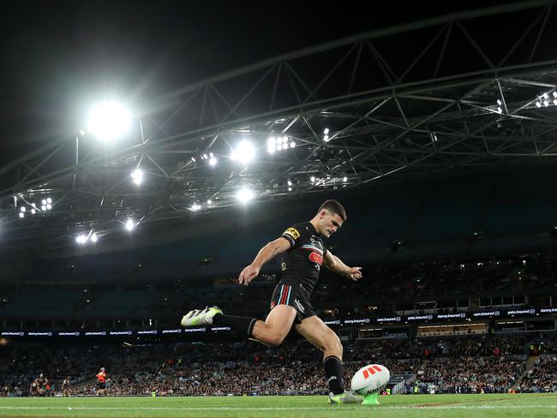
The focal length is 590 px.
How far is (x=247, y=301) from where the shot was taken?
5756cm

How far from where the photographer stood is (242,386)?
47.5m

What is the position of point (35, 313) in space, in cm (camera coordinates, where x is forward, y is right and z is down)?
(6194, -2533, 1086)

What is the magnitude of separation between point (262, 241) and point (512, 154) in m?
27.1

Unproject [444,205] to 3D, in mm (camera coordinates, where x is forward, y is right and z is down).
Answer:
(56156, 15674, -365)

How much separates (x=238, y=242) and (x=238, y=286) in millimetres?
4546

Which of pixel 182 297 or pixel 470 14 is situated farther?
pixel 182 297

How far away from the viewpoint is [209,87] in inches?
1131

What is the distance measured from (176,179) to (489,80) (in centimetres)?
2177

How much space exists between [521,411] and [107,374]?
184ft

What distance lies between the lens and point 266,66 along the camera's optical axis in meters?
27.3

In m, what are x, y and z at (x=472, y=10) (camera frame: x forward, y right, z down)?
(23.78, 7.77, -7.94)

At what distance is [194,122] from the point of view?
106ft

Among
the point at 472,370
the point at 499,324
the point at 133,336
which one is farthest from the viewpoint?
the point at 133,336

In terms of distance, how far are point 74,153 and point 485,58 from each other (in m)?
22.7

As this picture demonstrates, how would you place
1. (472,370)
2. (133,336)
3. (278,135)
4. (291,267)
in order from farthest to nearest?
(133,336) → (472,370) → (278,135) → (291,267)

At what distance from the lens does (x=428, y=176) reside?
55.2m

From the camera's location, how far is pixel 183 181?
4278cm

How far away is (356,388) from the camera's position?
7988mm

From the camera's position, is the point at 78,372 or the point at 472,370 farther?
the point at 78,372

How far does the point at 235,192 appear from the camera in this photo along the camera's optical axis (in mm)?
48500

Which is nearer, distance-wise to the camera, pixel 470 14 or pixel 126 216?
pixel 470 14

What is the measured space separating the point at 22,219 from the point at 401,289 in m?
32.4
